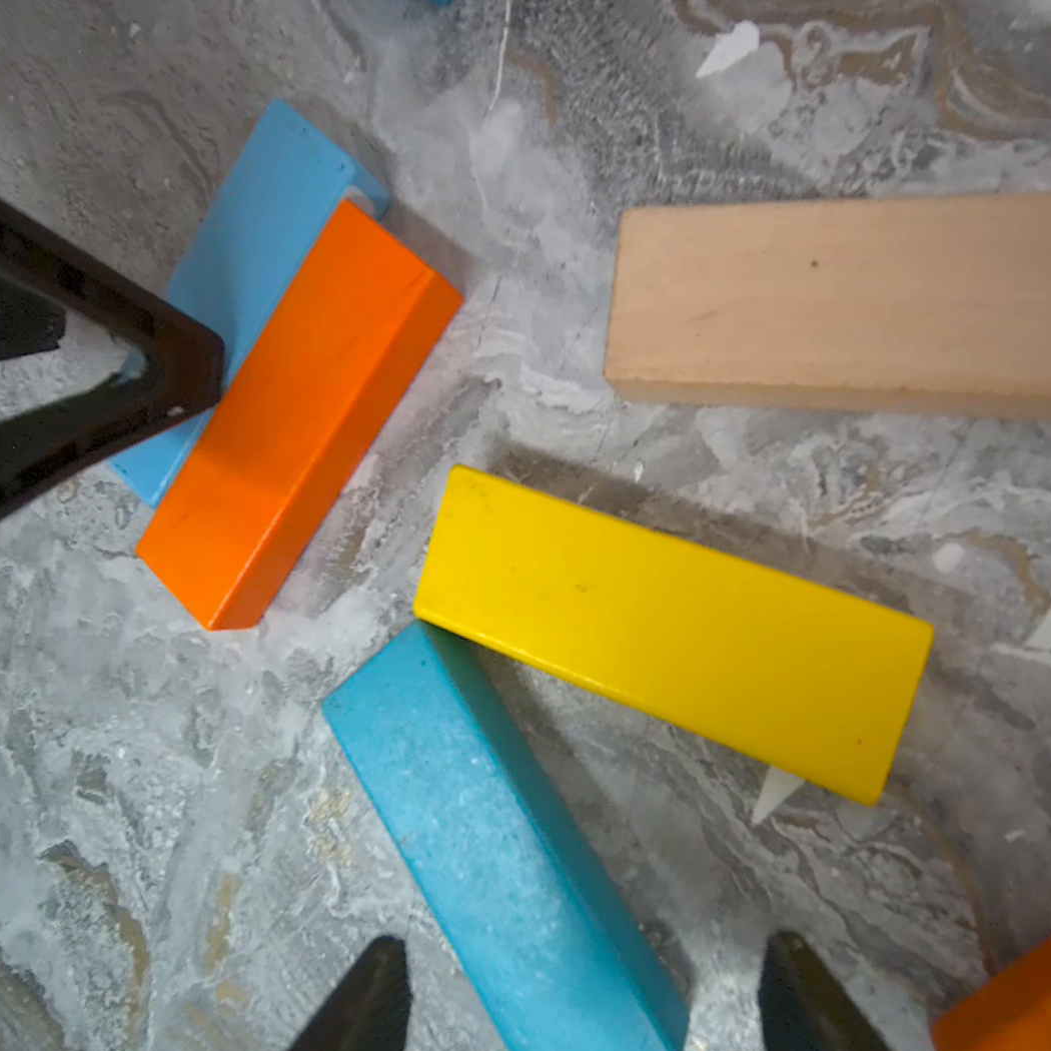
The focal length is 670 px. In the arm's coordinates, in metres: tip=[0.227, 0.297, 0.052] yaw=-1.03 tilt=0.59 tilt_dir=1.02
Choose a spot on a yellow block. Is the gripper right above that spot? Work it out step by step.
Yellow block: pixel (668, 634)
Where the gripper would land: (656, 876)
Error right in the image: about 0.005 m
Error up in the image: about 0.045 m
Image right, in the arm's axes = (cos(yaw), sin(yaw)) = (cos(-1.03), sin(-1.03)) = (0.515, -0.857)
Image up, in the arm's axes = (-sin(yaw), cos(yaw)) = (0.857, 0.515)
Move = error right * image right + error up * image up = 0.005 * (0.515, -0.857) + 0.045 * (0.857, 0.515) = (0.041, 0.019) m
Goal = tip + move = (0.227, 0.297) + (0.041, 0.019) = (0.268, 0.316) m
Distance to move = sqrt(0.041^2 + 0.019^2) = 0.045 m
Lined up (within 0.02 m)? 0.045 >= 0.02, so no
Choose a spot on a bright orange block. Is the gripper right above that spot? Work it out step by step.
Bright orange block: pixel (302, 416)
Where the gripper would land: (656, 876)
Error right in the image: about -0.074 m
Error up in the image: about 0.088 m
Image right, in the arm's axes = (cos(yaw), sin(yaw)) = (cos(-1.03), sin(-1.03)) = (0.515, -0.857)
Image up, in the arm's axes = (-sin(yaw), cos(yaw)) = (0.857, 0.515)
Move = error right * image right + error up * image up = -0.074 * (0.515, -0.857) + 0.088 * (0.857, 0.515) = (0.037, 0.109) m
Goal = tip + move = (0.227, 0.297) + (0.037, 0.109) = (0.264, 0.406) m
Distance to move = sqrt(0.037^2 + 0.109^2) = 0.115 m
Lined up (within 0.02 m)? 0.115 >= 0.02, so no
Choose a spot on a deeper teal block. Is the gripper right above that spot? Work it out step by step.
Deeper teal block: pixel (500, 885)
Where the gripper would land: (656, 876)
Error right in the image: about -0.026 m
Error up in the image: about 0.001 m
Image right, in the arm's axes = (cos(yaw), sin(yaw)) = (cos(-1.03), sin(-1.03)) = (0.515, -0.857)
Image up, in the arm's axes = (-sin(yaw), cos(yaw)) = (0.857, 0.515)
Move = error right * image right + error up * image up = -0.026 * (0.515, -0.857) + 0.001 * (0.857, 0.515) = (-0.013, 0.023) m
Goal = tip + move = (0.227, 0.297) + (-0.013, 0.023) = (0.214, 0.320) m
Distance to move = sqrt((-0.013)^2 + 0.023^2) = 0.026 m
Lined up (within 0.02 m)? 0.026 >= 0.02, so no
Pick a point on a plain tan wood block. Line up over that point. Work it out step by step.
Plain tan wood block: pixel (906, 302)
Where the gripper would land: (656, 876)
Error right in the image: about 0.045 m
Error up in the image: about 0.097 m
Image right, in the arm's axes = (cos(yaw), sin(yaw)) = (cos(-1.03), sin(-1.03)) = (0.515, -0.857)
Image up, in the arm's axes = (-sin(yaw), cos(yaw)) = (0.857, 0.515)
Move = error right * image right + error up * image up = 0.045 * (0.515, -0.857) + 0.097 * (0.857, 0.515) = (0.106, 0.011) m
Goal = tip + move = (0.227, 0.297) + (0.106, 0.011) = (0.333, 0.308) m
Distance to move = sqrt(0.106^2 + 0.011^2) = 0.107 m
Lined up to begin with (within 0.02 m)? 0.107 >= 0.02, so no
